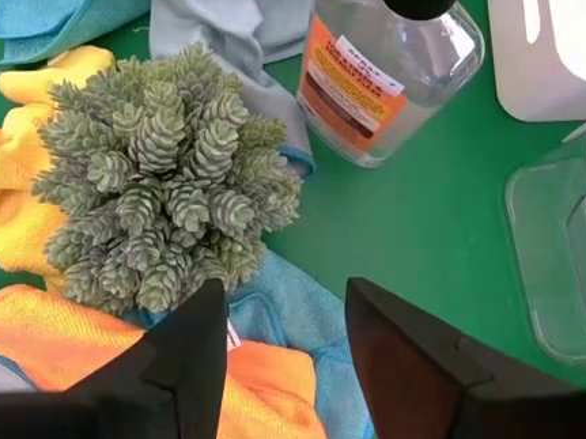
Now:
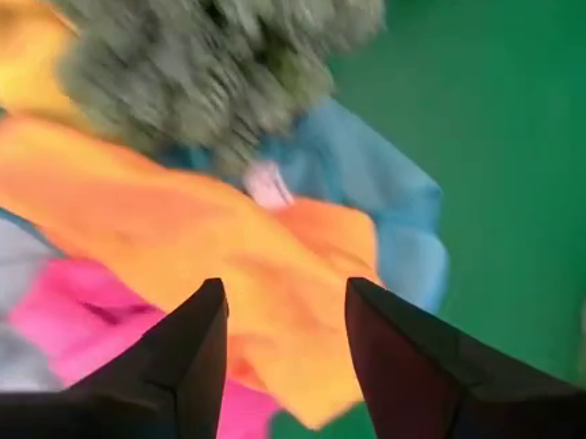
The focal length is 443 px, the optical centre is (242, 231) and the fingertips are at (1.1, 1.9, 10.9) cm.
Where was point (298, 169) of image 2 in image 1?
[245, 316]
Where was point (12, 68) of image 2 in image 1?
[8, 235]
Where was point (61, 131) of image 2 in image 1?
[45, 295]
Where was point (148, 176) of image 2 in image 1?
[114, 331]
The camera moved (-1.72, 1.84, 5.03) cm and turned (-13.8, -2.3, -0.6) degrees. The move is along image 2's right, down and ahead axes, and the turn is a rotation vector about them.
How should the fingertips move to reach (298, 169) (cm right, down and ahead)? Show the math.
In image 1: (245, 316)
Lens distortion: small
Corrected for the turn = (245, 316) rotated by (13.8, 2.3, 0.6) degrees = (262, 208)
Disparity in y = 208 - 169 = 39 px
Pixels from centre = 208 - 231 = -23 px
Depth = (focal length * move down - pixels from centre * move ahead) / disparity = (443 * 1.84 - (-23) * 5.03) / 39 = (815.12 - (-115.69)) / 39 = 930.81 / 39 = 23.9 cm
Right of the camera = (x - centre x) * depth / focal length = (298 - 242) * 23.9 / 443 = 3.0 cm
Down from the camera = (y - centre y) * depth / focal length = (169 - 231) * 23.9 / 443 = -3.3 cm
Offset = (right, down, depth) - fingertips = (3.0, -3.3, 23.9) - (1.1, 1.9, 10.9) = (1.9, -5.2, 13.0) cm
Would closing now pinch that exact spot? no
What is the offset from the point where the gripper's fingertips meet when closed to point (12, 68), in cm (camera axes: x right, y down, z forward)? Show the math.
In image 1: (8, 235)
Lens distortion: small
Corrected for the turn = (8, 235) rotated by (13.8, 2.3, 0.6) degrees = (25, 125)
Disparity in y = 125 - 68 = 57 px
Pixels from centre = 125 - 231 = -106 px
Depth = (focal length * move down - pixels from centre * move ahead) / disparity = (443 * 1.84 - (-106) * 5.03) / 57 = (815.12 - (-533.18)) / 57 = 1348.3 / 57 = 23.7 cm
Right of the camera = (x - centre x) * depth / focal length = (12 - 242) * 23.7 / 443 = -12.3 cm
Down from the camera = (y - centre y) * depth / focal length = (68 - 231) * 23.7 / 443 = -8.7 cm
Offset = (right, down, depth) - fingertips = (-12.3, -8.7, 23.7) - (1.1, 1.9, 10.9) = (-13.4, -10.6, 12.8) cm
Would closing now pinch that exact spot? no
